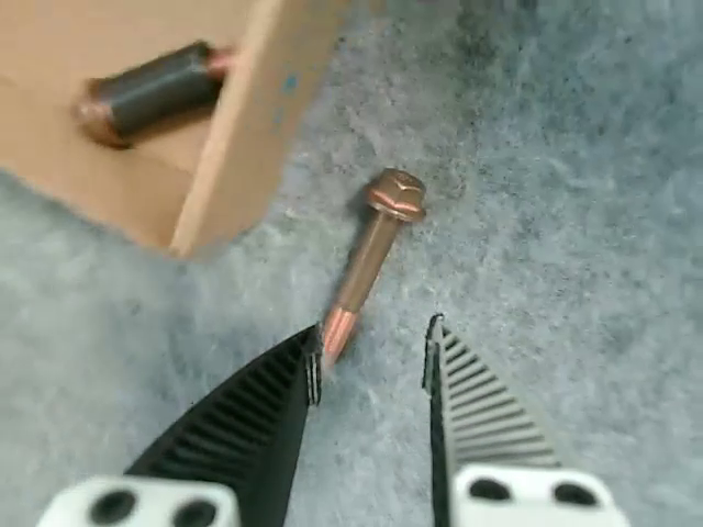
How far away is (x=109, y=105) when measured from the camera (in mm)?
153

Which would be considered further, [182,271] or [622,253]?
[182,271]

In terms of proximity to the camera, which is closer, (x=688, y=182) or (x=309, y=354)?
(x=309, y=354)

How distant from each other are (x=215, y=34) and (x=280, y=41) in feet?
0.183

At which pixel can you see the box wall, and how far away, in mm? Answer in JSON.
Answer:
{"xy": [247, 132], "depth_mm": 121}

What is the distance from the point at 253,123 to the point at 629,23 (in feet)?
0.343

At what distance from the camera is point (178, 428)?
9.1 centimetres

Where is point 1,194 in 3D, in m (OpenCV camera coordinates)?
(-0.137, -0.027, 0.194)

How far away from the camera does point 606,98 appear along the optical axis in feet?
0.459

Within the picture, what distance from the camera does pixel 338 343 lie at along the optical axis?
0.176m

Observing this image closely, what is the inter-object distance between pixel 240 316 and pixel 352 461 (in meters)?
0.071

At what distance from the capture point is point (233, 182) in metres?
0.128

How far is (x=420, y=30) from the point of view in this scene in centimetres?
14.6

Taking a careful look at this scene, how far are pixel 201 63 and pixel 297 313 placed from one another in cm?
8.8

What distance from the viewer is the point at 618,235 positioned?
149mm

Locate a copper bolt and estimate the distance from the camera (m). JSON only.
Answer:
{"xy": [374, 256], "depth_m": 0.162}

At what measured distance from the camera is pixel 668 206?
144mm

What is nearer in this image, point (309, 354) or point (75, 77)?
point (309, 354)

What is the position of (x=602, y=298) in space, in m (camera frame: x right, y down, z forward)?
(0.079, 0.011, 0.155)
